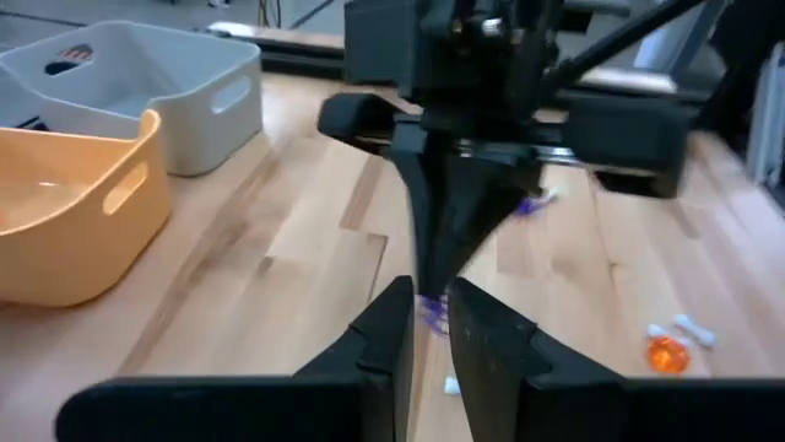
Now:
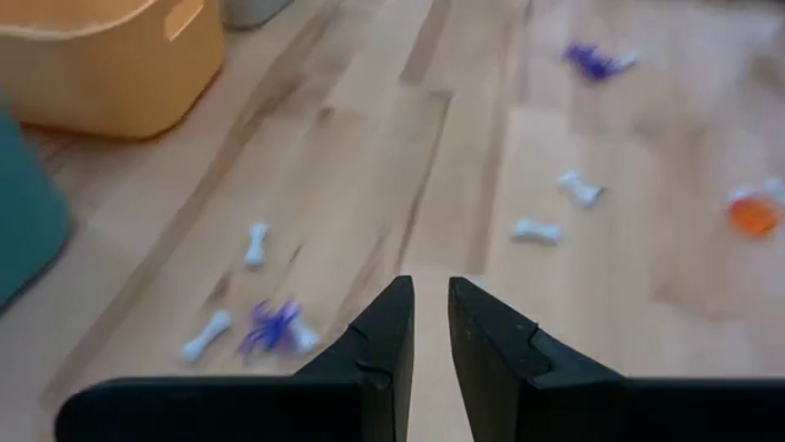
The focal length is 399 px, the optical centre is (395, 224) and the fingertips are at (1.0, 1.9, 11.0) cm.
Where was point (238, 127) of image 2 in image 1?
[178, 283]
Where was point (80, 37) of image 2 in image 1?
[20, 231]
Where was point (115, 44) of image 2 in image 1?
[52, 232]
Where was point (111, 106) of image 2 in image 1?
[38, 283]
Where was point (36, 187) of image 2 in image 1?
out of view
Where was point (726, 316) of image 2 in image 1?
out of view
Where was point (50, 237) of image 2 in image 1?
out of view
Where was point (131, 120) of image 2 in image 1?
[60, 295]
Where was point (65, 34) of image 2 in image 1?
[8, 231]
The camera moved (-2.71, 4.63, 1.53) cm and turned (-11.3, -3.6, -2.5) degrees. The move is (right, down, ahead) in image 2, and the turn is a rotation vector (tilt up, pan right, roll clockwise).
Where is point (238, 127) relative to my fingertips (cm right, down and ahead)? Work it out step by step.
Same point in image 1: (178, 283)
Lens distortion: small
Without the rotation = (178, 283) rotated by (11.3, 3.6, 2.5) degrees = (210, 195)
Disparity in y = 195 - 127 = 68 px
Pixels from centre = 195 - 224 = -29 px
Depth = (focal length * move down - pixels from centre * move ahead) / disparity = (399 * 4.63 - (-29) * 1.53) / 68 = (1847.37 - (-44.37)) / 68 = 1891.74 / 68 = 27.8 cm
Right of the camera = (x - centre x) * depth / focal length = (238 - 395) * 27.8 / 399 = -10.9 cm
Down from the camera = (y - centre y) * depth / focal length = (127 - 224) * 27.8 / 399 = -6.8 cm
From the fingertips = (right, down, depth) - fingertips = (-10.9, -6.8, 27.8) - (1.0, 1.9, 11.0) = (-11.9, -8.7, 16.8) cm
If I closed now, would that point be between the fingertips? no
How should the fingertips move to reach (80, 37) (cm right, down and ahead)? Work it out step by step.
Same point in image 1: (20, 231)
Lens distortion: small
Without the rotation = (20, 231) rotated by (11.3, 3.6, 2.5) degrees = (60, 138)
Disparity in y = 138 - 37 = 101 px
Pixels from centre = 138 - 224 = -86 px
Depth = (focal length * move down - pixels from centre * move ahead) / disparity = (399 * 4.63 - (-86) * 1.53) / 101 = (1847.37 - (-131.58)) / 101 = 1978.95 / 101 = 19.6 cm
Right of the camera ≈ -15.7 cm
Down from the camera ≈ -9.3 cm
From the fingertips = (right, down, depth) - fingertips = (-15.7, -9.3, 19.6) - (1.0, 1.9, 11.0) = (-16.7, -11.2, 8.6) cm
If I closed now, would that point be between the fingertips? no
